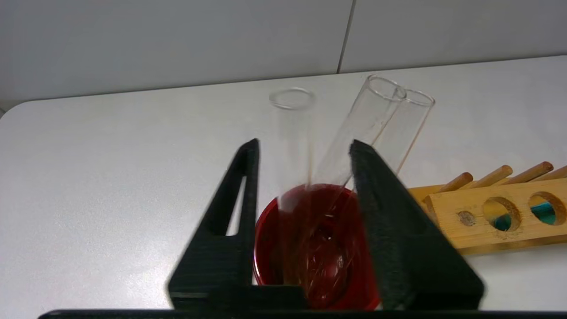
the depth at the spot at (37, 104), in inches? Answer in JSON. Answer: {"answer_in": 13.4}
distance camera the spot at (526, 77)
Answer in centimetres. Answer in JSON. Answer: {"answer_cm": 34.4}
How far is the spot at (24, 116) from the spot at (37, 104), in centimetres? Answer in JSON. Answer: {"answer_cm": 2.0}
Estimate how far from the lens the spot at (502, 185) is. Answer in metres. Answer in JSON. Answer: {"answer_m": 0.186}
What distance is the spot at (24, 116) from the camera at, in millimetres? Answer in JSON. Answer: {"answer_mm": 332}
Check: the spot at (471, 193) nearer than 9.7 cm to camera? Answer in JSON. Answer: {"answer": false}
